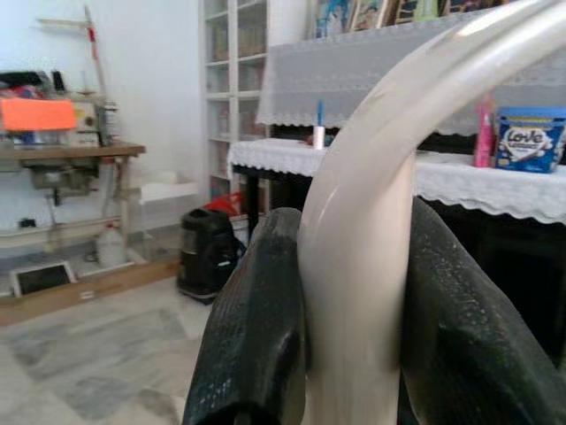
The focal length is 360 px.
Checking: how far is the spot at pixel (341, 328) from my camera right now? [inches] Around 2.6 in.
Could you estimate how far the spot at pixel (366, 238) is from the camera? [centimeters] Around 6.0 cm.
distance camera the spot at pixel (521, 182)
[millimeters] Around 921 mm.
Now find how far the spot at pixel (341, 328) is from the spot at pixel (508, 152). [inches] Around 44.2 in.
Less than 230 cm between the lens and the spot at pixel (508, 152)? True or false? True.
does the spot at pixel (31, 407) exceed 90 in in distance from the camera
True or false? False.
